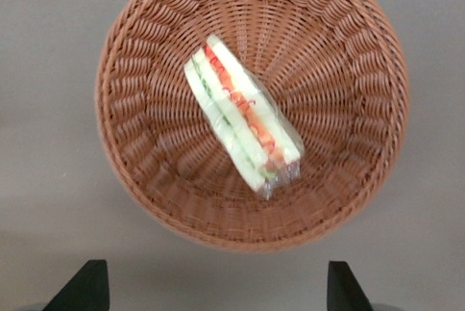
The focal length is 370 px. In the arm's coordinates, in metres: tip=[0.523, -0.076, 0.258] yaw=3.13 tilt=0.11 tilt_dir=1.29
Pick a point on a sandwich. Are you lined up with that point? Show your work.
Sandwich: pixel (243, 116)
Where the gripper would land: (237, 164)
Error right in the picture: about 0.005 m
Error up in the picture: about 0.036 m
Picture right, in the arm's axes = (cos(yaw), sin(yaw)) = (cos(3.13), sin(3.13)) = (-1.000, 0.012)
Picture up, in the arm's axes = (-sin(yaw), cos(yaw)) = (-0.012, -1.000)
Move = error right * picture right + error up * picture up = 0.005 * (-1.000, 0.012) + 0.036 * (-0.012, -1.000) = (-0.005, -0.036) m
Target = tip + move = (0.523, -0.076) + (-0.005, -0.036) = (0.518, -0.112) m
Distance to move = sqrt((-0.005)^2 + (-0.036)^2) = 0.036 m
Lined up (within 0.02 m)? 0.036 >= 0.02, so no
